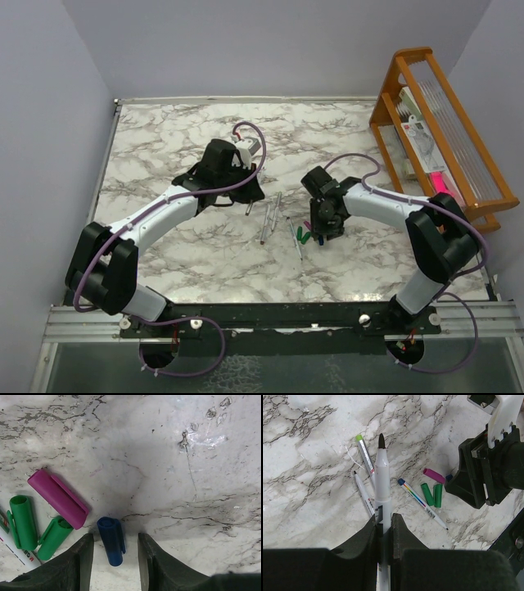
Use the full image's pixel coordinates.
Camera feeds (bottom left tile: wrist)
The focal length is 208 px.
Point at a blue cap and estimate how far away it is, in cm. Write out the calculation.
Position in the image: (111, 539)
Edges: (103, 543), (124, 537)
Size in pixels = √((124 − 103)² + (543 − 537)²) = 22 px
Actual size ≈ 1.5 cm
Distance from the camera = focal length × actual size ÷ size in pixels = 208 × 1.5 ÷ 22 = 14.2 cm
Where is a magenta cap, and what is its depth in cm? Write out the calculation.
Position in the image: (57, 498)
Edges: (35, 472), (85, 521)
Size in pixels = √((85 − 35)² + (521 − 472)²) = 70 px
Actual size ≈ 4.0 cm
Distance from the camera = focal length × actual size ÷ size in pixels = 208 × 4.0 ÷ 70 = 11.9 cm
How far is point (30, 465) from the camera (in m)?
0.117
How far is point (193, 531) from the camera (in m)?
0.146
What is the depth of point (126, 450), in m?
0.111
